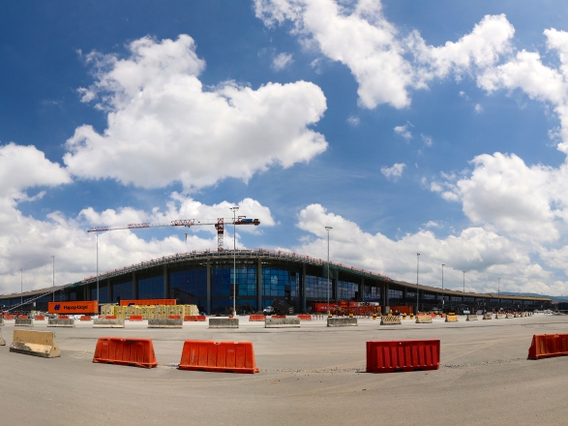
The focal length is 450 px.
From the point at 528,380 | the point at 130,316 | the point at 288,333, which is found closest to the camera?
the point at 528,380

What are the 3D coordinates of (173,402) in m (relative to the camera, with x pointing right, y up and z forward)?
(-2.54, -4.36, 10.13)

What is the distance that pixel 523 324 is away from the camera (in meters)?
50.3

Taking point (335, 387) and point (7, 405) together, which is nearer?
point (7, 405)

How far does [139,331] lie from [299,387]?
27451mm

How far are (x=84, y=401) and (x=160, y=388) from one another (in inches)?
82.5

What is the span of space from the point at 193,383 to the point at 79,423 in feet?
14.4

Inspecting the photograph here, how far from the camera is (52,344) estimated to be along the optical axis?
59.5 feet

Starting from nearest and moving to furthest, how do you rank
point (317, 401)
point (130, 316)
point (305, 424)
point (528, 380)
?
point (305, 424), point (317, 401), point (528, 380), point (130, 316)

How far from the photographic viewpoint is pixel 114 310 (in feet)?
240

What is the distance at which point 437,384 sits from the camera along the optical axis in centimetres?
1245

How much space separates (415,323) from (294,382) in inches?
1685

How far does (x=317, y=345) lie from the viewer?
944 inches

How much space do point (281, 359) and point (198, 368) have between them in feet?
13.5

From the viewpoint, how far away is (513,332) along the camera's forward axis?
3554cm

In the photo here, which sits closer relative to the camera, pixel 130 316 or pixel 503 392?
pixel 503 392

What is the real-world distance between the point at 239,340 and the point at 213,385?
1589cm

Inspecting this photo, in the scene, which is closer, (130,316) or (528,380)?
(528,380)

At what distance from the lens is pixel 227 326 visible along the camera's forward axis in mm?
41212

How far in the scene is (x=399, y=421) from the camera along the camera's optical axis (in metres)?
8.78

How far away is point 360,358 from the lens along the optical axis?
1794cm

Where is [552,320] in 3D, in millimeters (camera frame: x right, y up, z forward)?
(36450, -14808, 62774)

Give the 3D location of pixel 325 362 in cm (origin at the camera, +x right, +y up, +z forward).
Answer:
(154, -562, 1681)
